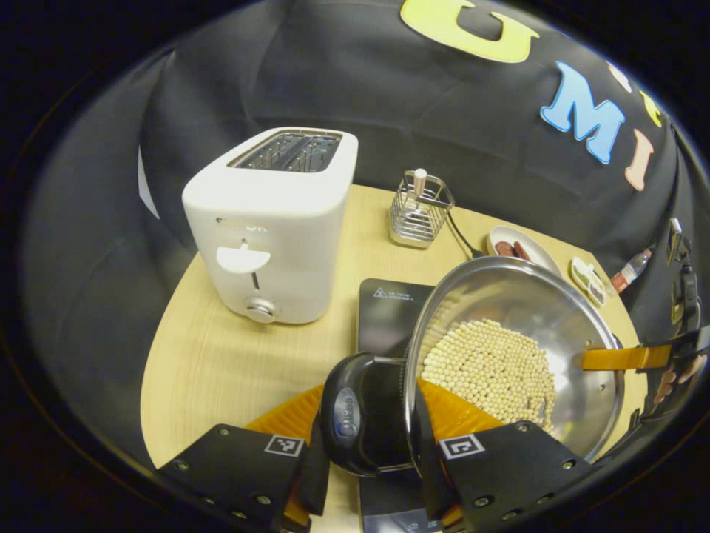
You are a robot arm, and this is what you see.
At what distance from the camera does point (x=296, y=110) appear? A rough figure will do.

approx. 14 inches

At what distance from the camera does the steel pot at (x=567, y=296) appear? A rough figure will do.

approx. 7 inches

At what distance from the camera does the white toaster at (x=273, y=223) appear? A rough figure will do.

approx. 5 inches

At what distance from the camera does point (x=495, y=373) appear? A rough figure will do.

approx. 7 inches

